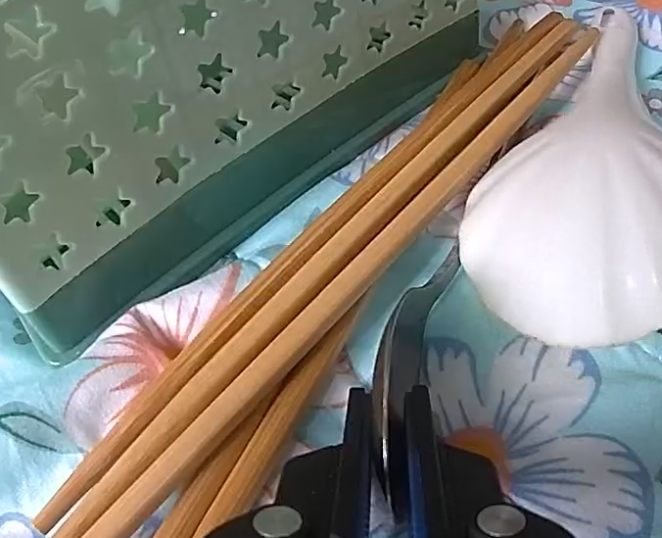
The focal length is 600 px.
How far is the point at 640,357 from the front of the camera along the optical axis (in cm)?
12.3

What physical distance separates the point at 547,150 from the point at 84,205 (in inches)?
4.36

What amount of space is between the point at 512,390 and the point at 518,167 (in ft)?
0.175

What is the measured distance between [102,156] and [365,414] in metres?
0.082

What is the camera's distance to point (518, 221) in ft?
0.420

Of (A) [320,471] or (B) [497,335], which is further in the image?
(B) [497,335]

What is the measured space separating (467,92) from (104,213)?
0.383 ft

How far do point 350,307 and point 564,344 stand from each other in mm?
49

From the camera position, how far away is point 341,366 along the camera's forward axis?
5.32 inches

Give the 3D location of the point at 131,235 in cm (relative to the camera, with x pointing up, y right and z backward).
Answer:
(0.8, -5.1, -14.7)

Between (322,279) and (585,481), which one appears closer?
(585,481)

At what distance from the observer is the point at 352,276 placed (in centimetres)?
13.9

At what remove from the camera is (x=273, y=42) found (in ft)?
0.485

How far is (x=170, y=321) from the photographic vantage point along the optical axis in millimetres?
141

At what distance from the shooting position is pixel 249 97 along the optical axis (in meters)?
0.152

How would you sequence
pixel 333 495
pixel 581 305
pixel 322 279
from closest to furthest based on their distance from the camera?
pixel 333 495, pixel 581 305, pixel 322 279

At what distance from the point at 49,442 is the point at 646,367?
0.136 metres

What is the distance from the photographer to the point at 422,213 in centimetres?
14.9

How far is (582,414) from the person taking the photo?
116 millimetres

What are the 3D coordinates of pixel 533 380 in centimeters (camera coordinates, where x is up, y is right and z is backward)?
(-2.5, 4.4, -12.5)

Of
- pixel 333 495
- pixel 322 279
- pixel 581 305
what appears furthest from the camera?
pixel 322 279

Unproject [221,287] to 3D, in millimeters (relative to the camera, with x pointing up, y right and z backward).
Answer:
(-5, -27, -145)

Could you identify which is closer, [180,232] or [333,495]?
[333,495]
